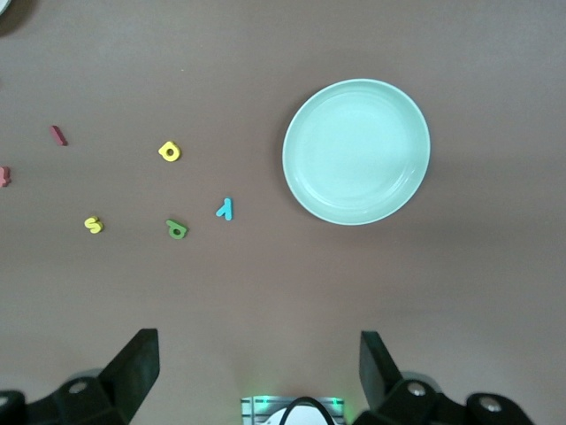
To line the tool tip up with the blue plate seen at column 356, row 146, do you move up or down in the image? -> Going by the hand-eye camera, the hand must shift toward the blue plate seen at column 356, row 146 up.
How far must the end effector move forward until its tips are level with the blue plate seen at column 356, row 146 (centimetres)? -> The forward offset of the blue plate seen at column 356, row 146 from the gripper's fingertips along the gripper's pointing direction is 32.9 cm.
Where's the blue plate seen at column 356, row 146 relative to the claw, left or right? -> The lateral correction needed for the blue plate seen at column 356, row 146 is to the right.
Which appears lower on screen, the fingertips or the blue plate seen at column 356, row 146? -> The fingertips are lower in the picture.
